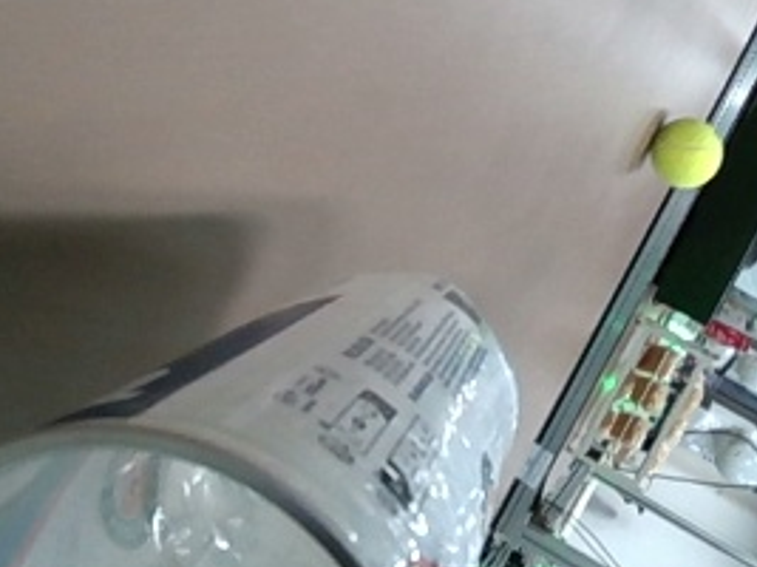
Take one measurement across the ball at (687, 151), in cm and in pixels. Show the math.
Real span ≈ 6.6 cm
Edge pixels: (662, 177), (710, 129)
Apparent span = √((710 − 662)² + (177 − 129)²) = 68 px
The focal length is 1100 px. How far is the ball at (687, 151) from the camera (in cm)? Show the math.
Distance = focal length × real span ÷ apparent span = 1100 × 6.6 ÷ 68 = 106.8 cm
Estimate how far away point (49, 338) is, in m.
0.242
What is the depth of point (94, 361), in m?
0.267
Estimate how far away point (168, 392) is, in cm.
15.1
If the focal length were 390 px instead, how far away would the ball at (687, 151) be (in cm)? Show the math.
Distance = focal length × real span ÷ apparent span = 390 × 6.6 ÷ 68 = 37.9 cm
